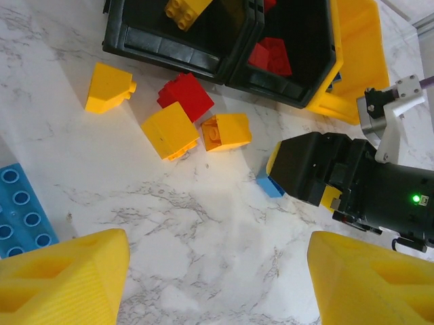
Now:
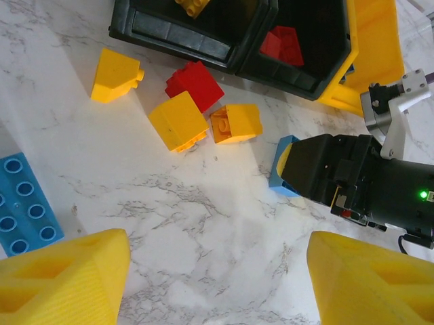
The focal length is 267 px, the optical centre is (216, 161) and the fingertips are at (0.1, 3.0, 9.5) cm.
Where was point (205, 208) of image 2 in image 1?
[196, 214]
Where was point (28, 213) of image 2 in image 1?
[24, 221]
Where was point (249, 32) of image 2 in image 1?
[237, 45]
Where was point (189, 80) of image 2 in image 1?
[180, 91]
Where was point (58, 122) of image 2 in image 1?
[53, 133]
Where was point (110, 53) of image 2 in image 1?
[104, 66]
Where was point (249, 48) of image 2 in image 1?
[237, 59]
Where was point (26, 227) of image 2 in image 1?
[22, 234]
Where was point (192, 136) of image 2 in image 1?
[184, 145]
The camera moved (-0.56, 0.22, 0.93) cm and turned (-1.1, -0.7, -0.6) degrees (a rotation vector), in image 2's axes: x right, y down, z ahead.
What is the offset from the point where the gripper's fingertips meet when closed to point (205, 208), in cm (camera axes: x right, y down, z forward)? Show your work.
Same point in image 1: (196, 214)
Lens distortion: small
Corrected for the turn = (196, 214) rotated by (1.1, 0.7, 0.6) degrees = (199, 208)
Shift in x = 199 − 205 = -6 px, too small to triangulate
Estimated depth ≈ 25.7 cm
Right of the camera = (x − centre x) × depth ÷ focal length = (205 − 216) × 25.7 ÷ 267 = -1.1 cm
Down from the camera = (y − centre y) × depth ÷ focal length = (208 − 161) × 25.7 ÷ 267 = 4.5 cm
From the fingertips = (right, down, depth) − fingertips = (-1.1, 4.5, 25.7) − (0.1, 3.0, 9.5) = (-1.2, 1.5, 16.2) cm
Is that point where the fingertips would close? no
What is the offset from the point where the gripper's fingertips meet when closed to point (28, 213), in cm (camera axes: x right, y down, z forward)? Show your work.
Same point in image 1: (24, 221)
Lens distortion: small
Corrected for the turn = (24, 221) rotated by (1.1, 0.7, 0.6) degrees = (29, 213)
Shift in x = 29 − 28 = 1 px, too small to triangulate
Estimated depth ≈ 16.6 cm
Right of the camera ≈ -11.9 cm
Down from the camera ≈ 3.3 cm
From the fingertips = (right, down, depth) − fingertips = (-11.9, 3.3, 16.6) − (0.1, 3.0, 9.5) = (-12.0, 0.3, 7.1) cm
Is that point where the fingertips would close? no
